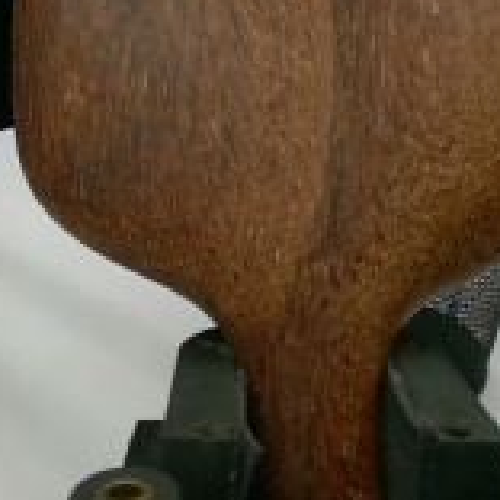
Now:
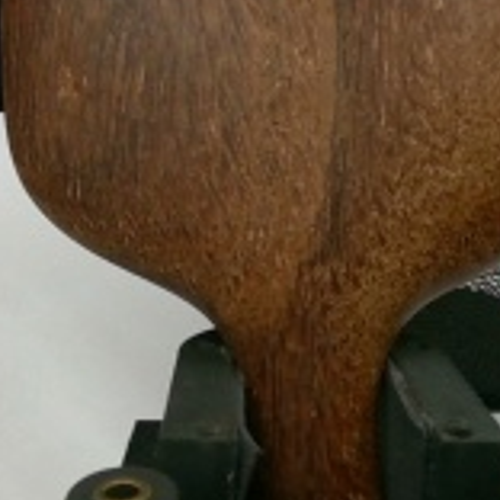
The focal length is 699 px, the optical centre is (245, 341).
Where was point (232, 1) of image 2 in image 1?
moved
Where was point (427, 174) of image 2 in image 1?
moved
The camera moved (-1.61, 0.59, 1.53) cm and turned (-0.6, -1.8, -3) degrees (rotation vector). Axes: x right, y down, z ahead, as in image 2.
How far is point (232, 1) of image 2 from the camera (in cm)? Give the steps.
Same point in image 1: it moved, so can't triangulate
Depth by eye ≈ 8.3 cm
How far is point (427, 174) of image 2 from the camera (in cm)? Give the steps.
Same point in image 1: it moved, so can't triangulate
Depth by eye ≈ 8.4 cm
